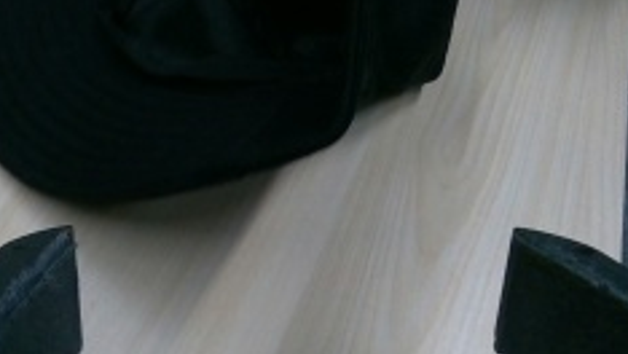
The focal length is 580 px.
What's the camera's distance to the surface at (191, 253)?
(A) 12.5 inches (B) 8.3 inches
B
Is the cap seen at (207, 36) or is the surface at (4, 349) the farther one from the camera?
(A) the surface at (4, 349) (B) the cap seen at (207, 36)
B
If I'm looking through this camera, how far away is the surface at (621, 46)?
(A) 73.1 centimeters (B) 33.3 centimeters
B
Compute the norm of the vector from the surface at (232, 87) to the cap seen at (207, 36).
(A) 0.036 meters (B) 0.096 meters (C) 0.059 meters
A
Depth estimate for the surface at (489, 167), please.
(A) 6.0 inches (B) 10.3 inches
B
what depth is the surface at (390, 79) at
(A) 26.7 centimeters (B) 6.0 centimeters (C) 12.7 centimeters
A
